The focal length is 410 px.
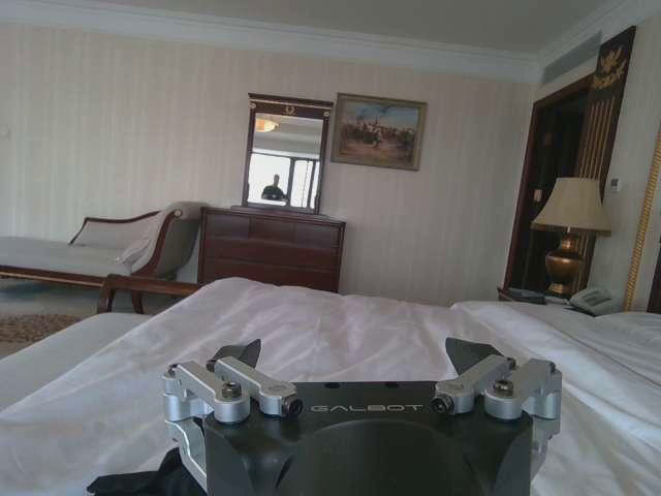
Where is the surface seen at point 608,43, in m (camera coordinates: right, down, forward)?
(1.747, -1.314, 2.543)

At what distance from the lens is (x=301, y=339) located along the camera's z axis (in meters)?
1.11

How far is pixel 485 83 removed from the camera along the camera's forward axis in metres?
3.52

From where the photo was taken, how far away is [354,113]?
3.53 meters

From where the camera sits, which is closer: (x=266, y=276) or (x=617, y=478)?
(x=617, y=478)

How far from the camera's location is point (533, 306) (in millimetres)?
1726

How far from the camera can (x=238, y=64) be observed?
3485 millimetres

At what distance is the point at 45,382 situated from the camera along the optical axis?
1.08 metres

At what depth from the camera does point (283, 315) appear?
1.30 m

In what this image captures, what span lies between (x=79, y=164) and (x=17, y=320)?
1549mm

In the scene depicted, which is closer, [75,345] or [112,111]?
[75,345]

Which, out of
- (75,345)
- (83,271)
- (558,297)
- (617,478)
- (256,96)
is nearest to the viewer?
(617,478)

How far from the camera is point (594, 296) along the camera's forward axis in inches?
84.00

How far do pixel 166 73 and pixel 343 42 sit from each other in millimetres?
1539

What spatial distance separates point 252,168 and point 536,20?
2.44 meters

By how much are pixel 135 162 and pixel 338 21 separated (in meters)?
2.09

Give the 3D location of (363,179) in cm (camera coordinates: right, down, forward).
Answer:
(28.2, -65.0, 360.7)

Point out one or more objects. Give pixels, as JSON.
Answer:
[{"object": "shirt", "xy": [146, 482]}]
